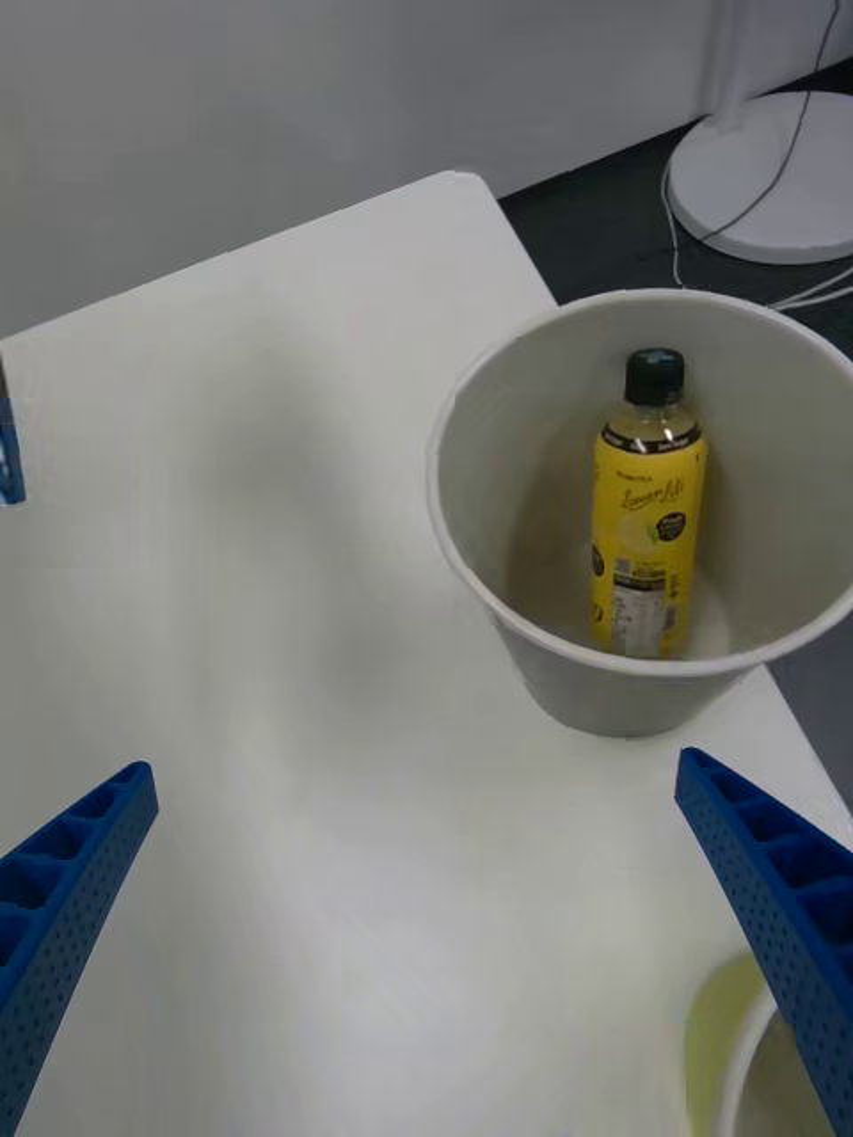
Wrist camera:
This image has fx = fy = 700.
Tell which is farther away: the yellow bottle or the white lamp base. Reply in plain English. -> My answer is the white lamp base.
